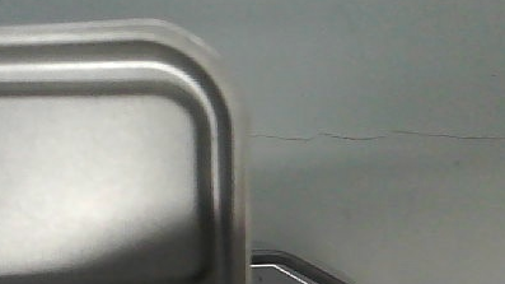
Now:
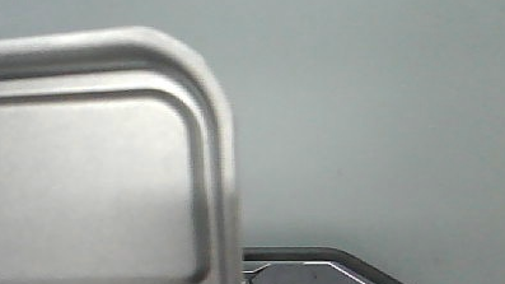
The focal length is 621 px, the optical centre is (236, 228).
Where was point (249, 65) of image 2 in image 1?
hidden
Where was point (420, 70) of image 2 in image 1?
[354, 76]
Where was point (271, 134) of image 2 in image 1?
hidden
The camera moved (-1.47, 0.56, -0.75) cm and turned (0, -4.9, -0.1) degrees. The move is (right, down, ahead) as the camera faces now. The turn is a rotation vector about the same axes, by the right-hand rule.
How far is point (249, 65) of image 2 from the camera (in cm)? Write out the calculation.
Match in image 1: hidden, so can't triangulate
Depth ≈ 100.7 cm
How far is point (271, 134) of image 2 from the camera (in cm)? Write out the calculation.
Match in image 1: hidden, so can't triangulate
Depth ≈ 98.3 cm
